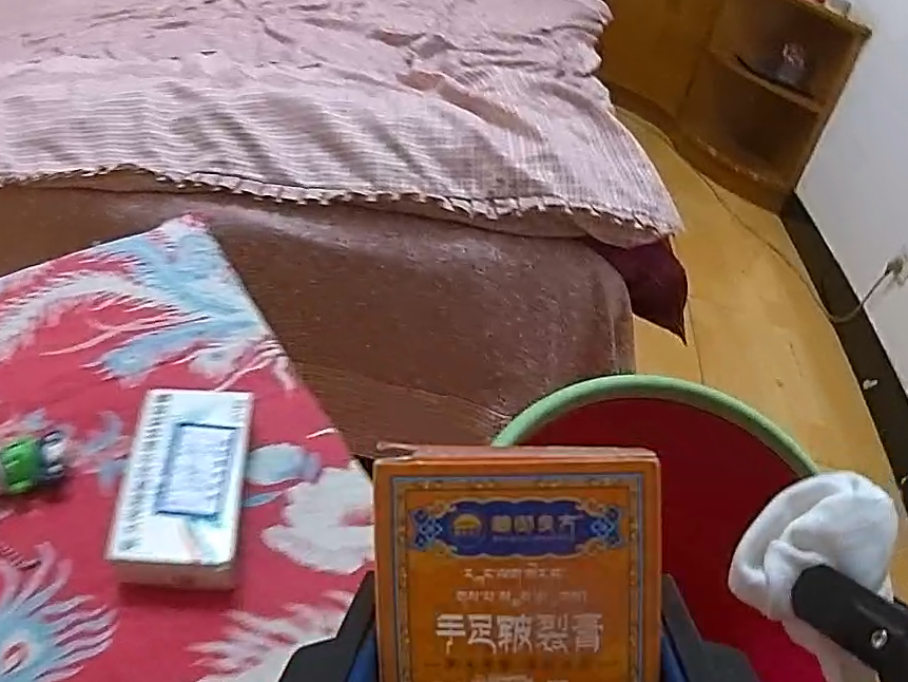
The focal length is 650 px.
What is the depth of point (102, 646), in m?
0.190
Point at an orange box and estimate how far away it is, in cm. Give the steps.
Position in the image: (520, 565)
Opposite edges: (378, 596), (659, 596)
Size in the image = 659 − 378 = 281 px
Real size ≈ 4.2 cm
Depth = focal length × real size ÷ size in the image = 650 × 4.2 ÷ 281 = 9.7 cm
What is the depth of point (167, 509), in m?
0.216
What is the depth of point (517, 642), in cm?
9.1
